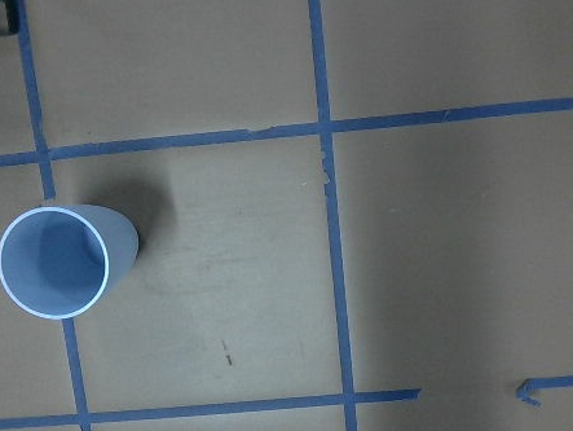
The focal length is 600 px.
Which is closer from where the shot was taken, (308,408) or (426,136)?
(426,136)

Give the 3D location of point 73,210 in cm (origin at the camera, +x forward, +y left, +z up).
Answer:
(42.6, 14.9, 0.3)

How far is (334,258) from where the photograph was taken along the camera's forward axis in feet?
1.677

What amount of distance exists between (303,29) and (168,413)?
0.353m

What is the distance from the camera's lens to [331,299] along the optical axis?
1.691 feet

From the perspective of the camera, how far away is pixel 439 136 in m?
0.493

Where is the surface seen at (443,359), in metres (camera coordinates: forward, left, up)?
(0.514, -0.136, -0.125)

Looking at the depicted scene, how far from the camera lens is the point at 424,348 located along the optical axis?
1.688 ft

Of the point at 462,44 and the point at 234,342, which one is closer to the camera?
the point at 462,44

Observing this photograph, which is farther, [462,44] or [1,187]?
[1,187]

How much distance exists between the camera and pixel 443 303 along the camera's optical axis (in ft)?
1.669

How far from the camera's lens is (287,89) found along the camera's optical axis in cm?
49.8

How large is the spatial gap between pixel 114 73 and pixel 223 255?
17.6cm

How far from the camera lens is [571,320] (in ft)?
1.648

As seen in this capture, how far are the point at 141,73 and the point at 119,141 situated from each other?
0.196ft

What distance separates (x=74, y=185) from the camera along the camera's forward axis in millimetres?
521

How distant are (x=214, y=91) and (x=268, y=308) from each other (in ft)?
0.622

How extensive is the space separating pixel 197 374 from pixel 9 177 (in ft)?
0.768

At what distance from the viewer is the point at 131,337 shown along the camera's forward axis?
53.3 cm

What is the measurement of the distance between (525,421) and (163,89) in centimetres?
42.3

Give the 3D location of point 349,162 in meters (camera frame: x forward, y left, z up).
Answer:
(0.501, -0.053, 0.044)
